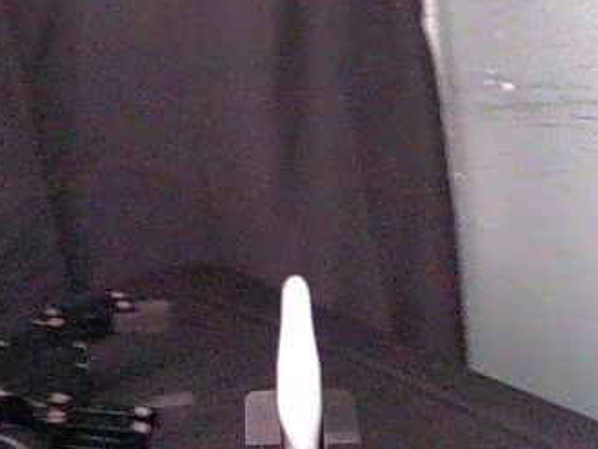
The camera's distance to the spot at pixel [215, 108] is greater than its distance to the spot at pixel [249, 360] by 9 inches.
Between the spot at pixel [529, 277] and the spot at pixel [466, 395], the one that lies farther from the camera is the spot at pixel [529, 277].
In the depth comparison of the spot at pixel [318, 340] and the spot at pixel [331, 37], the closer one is the spot at pixel [318, 340].
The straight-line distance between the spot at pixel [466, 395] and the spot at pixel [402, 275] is 16 inches.
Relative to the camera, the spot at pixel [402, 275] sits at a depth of 37 inches.
